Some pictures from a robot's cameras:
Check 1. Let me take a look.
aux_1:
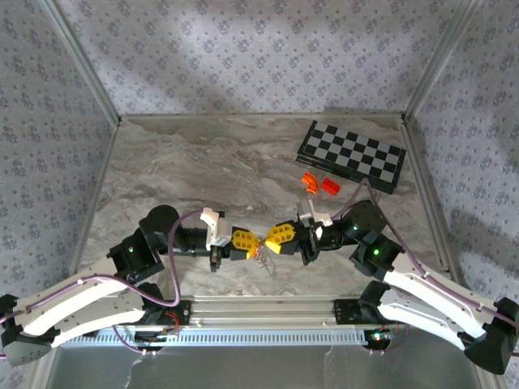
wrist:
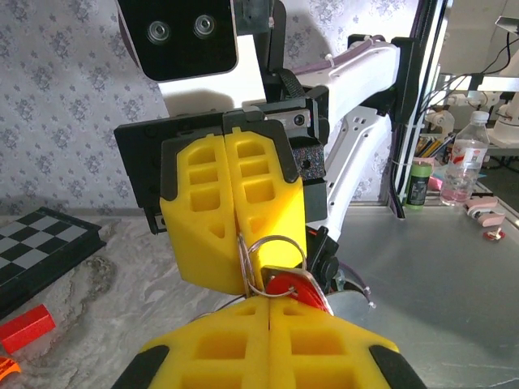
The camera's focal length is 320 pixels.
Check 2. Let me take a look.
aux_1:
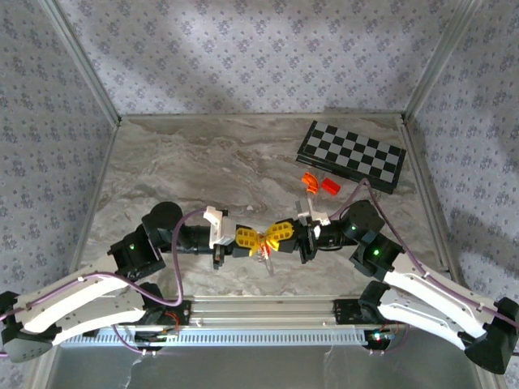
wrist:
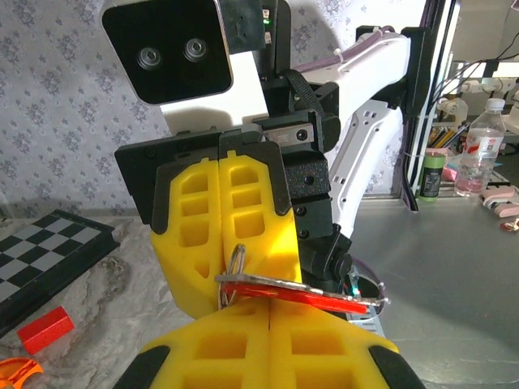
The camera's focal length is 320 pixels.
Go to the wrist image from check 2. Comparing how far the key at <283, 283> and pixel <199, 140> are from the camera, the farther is pixel <199, 140>.
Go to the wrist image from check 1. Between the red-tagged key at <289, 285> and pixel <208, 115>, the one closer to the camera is the red-tagged key at <289, 285>.
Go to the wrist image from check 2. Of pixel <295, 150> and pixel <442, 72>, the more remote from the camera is pixel <442, 72>.
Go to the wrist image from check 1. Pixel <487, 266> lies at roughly 592 millimetres from the camera.
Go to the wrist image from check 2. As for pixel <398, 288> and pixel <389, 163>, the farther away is pixel <389, 163>.
